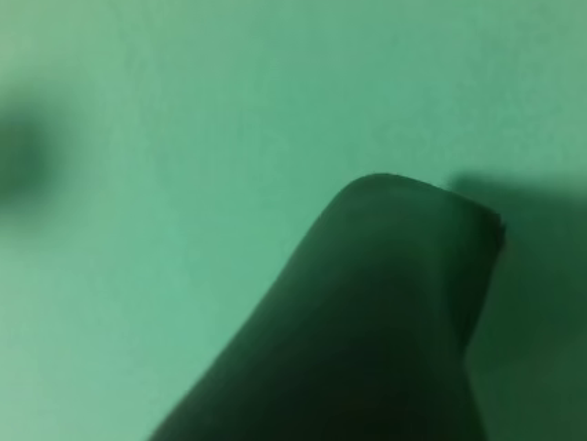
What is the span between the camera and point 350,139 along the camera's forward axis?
240mm

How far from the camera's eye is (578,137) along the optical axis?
0.202m

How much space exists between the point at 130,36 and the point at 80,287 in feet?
0.311

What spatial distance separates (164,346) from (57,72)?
0.387ft

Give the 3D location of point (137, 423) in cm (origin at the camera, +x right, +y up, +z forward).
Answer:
(-5.5, -7.2, 29.2)

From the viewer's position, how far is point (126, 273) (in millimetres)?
297

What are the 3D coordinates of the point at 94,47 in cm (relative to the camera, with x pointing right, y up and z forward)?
(-7.4, 6.4, 31.0)

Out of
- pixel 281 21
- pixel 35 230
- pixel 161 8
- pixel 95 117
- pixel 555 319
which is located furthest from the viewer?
pixel 35 230

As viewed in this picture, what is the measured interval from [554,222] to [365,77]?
6.8cm

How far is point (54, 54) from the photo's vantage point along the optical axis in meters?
0.324

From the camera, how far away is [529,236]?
0.207 meters

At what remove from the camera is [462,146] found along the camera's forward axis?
0.720 feet

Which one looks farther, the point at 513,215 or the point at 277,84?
the point at 277,84

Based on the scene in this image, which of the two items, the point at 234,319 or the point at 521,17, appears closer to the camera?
the point at 521,17

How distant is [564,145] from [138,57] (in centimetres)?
15.7

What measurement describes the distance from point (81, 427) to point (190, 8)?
0.520 feet

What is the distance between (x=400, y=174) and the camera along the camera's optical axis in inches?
9.06

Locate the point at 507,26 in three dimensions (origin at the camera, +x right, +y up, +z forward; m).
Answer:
(0.054, 0.049, 0.213)

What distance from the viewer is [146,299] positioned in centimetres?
29.0

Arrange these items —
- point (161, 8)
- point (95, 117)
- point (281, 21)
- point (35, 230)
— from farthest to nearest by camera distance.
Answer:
1. point (35, 230)
2. point (95, 117)
3. point (161, 8)
4. point (281, 21)

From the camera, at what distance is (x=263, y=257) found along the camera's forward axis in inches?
10.18

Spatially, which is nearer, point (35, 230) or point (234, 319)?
point (234, 319)

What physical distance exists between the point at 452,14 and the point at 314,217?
6.9 cm
